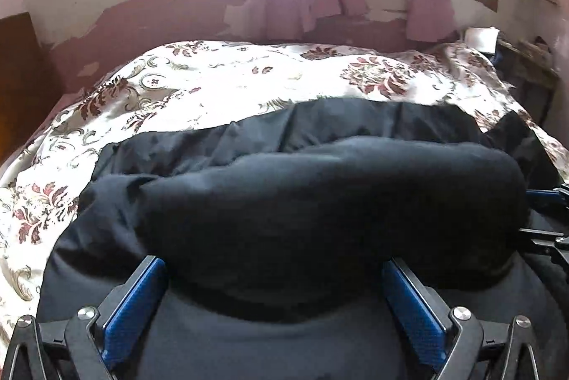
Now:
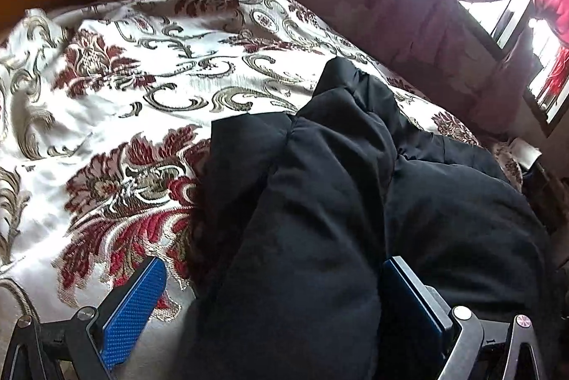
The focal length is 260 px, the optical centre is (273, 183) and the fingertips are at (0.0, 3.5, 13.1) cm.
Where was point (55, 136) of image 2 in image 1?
[35, 278]
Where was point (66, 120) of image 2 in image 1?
[37, 262]
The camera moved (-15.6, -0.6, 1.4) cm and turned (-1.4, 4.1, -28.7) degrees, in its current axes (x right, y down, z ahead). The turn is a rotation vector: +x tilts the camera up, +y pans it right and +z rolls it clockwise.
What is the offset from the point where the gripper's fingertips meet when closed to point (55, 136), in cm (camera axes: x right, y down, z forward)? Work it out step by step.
Match in image 1: (35, 278)
Lens distortion: too large to triangulate
Depth ≈ 20.0 cm
Right of the camera ≈ -23.3 cm
Down from the camera ≈ -5.0 cm
Offset = (right, down, depth) − fingertips = (-23.3, -5.0, 20.0) − (0.0, 3.5, 13.1) = (-23.3, -8.5, 6.9) cm
Between the fingers? no
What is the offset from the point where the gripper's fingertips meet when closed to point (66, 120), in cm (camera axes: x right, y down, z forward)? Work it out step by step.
Match in image 1: (37, 262)
Lens distortion: too large to triangulate
Depth ≈ 21.5 cm
Right of the camera ≈ -23.2 cm
Down from the camera ≈ -7.1 cm
Offset = (right, down, depth) − fingertips = (-23.2, -7.1, 21.5) − (0.0, 3.5, 13.1) = (-23.2, -10.6, 8.4) cm
Between the fingers? no
